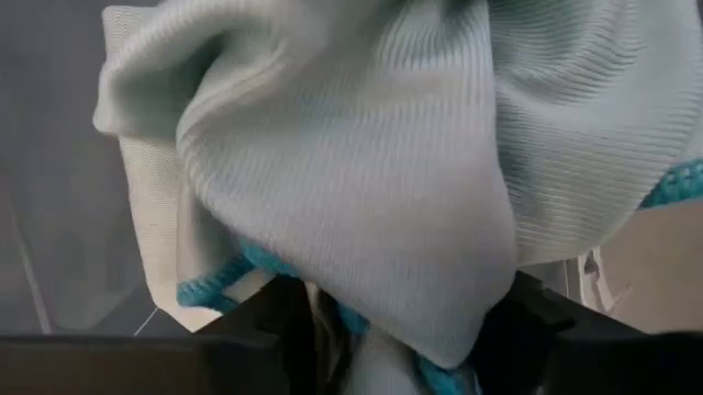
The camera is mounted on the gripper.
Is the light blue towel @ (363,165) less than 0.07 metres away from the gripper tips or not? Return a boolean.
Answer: True
